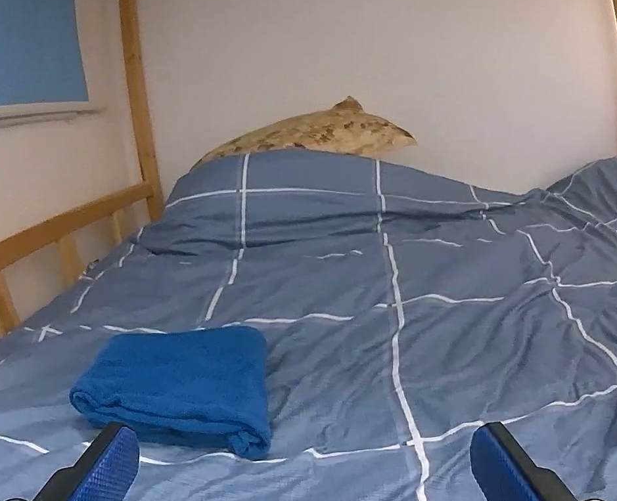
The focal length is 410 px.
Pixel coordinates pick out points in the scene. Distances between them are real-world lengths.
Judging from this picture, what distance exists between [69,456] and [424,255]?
690mm

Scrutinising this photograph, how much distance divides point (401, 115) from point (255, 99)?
498 mm

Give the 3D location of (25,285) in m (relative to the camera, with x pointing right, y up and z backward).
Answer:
(-0.684, -0.061, -0.806)

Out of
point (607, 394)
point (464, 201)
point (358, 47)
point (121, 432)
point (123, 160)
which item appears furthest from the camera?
point (123, 160)

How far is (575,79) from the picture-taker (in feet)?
3.822

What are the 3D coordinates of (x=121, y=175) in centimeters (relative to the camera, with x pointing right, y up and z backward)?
(-69.1, 29.8, -138.1)

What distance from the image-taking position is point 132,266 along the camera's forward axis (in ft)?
2.831

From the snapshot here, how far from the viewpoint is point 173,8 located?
4.130 feet

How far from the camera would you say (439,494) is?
0.949 feet

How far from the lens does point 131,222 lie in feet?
4.236

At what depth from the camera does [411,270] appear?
0.705 meters

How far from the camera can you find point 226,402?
38.8 cm

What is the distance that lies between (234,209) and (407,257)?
423 millimetres

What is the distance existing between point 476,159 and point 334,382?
1.094 metres

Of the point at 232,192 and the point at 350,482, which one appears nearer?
the point at 350,482

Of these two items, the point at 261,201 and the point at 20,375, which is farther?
the point at 261,201

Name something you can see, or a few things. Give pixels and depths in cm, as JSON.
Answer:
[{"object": "checked duvet", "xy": [439, 337], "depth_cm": 54.7}, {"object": "folded blue pants", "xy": [181, 383], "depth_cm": 41.6}]

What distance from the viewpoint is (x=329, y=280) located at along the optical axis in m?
0.718
